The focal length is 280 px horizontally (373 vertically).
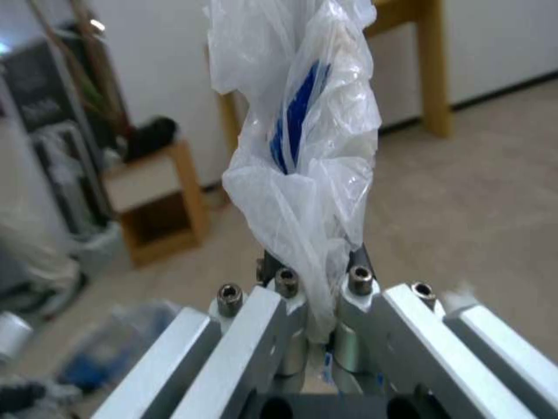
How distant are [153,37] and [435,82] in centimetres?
205.9

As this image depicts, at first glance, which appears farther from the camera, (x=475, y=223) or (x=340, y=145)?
(x=475, y=223)

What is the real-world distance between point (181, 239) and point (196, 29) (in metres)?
1.212

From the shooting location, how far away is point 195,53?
2.143 meters

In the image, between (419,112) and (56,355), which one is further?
(419,112)

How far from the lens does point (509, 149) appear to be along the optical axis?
141.3 cm

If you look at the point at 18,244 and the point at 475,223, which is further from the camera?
the point at 18,244

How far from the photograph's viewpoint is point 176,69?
2184 millimetres

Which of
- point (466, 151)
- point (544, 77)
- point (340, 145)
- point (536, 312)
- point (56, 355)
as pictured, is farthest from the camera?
point (544, 77)

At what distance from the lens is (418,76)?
207.3cm

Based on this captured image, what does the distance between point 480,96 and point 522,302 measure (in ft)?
5.672

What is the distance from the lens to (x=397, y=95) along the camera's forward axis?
211.8 centimetres

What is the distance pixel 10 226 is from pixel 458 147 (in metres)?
2.353

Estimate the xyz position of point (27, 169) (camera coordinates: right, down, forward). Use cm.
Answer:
(-125.3, -14.2, 139.0)

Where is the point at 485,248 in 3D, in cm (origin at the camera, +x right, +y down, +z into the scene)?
(67.5, 9.9, 92.4)

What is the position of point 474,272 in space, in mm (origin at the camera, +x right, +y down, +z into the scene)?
(592, 148, 859)

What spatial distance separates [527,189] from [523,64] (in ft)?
4.213

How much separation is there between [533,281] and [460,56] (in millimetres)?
1647

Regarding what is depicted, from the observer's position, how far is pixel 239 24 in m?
0.104

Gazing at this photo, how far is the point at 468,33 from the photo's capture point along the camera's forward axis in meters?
1.943

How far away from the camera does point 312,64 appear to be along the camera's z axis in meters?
0.099

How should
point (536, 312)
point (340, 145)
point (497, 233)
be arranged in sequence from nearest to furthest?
1. point (340, 145)
2. point (536, 312)
3. point (497, 233)

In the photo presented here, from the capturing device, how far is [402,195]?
1402mm
